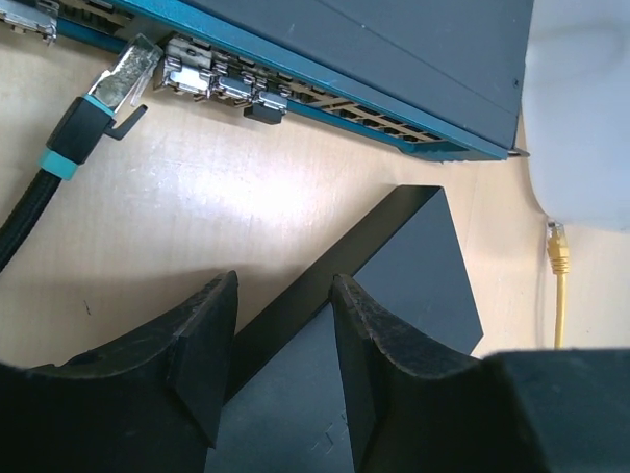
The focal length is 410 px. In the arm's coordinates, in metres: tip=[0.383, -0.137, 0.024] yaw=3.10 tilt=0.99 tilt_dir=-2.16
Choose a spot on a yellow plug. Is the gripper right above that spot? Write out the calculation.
Yellow plug: pixel (557, 242)
Where the gripper would land: (262, 276)
Gap right in the picture ~ 0.268 m
Gap up in the picture ~ -0.005 m, after correcting for the viewing angle (in raw pixels, the point is above the landing spot)
Picture right, in the arm's axes = (cos(yaw), sin(yaw)) = (cos(3.10), sin(3.10)) = (-0.999, 0.042)
Picture up, in the arm's axes = (-sin(yaw), cos(yaw)) = (-0.042, -0.999)
Move = gap right * picture right + gap up * picture up = 0.268 * (-0.999, 0.042) + (-0.005) * (-0.042, -0.999) = (-0.268, 0.016) m
New position = tip + move = (0.383, -0.137) + (-0.268, 0.016) = (0.115, -0.121) m
Distance to move = sqrt((-0.268)**2 + 0.016**2) = 0.268 m
Lined up (within 0.02 m)? 0.268 >= 0.02, so no
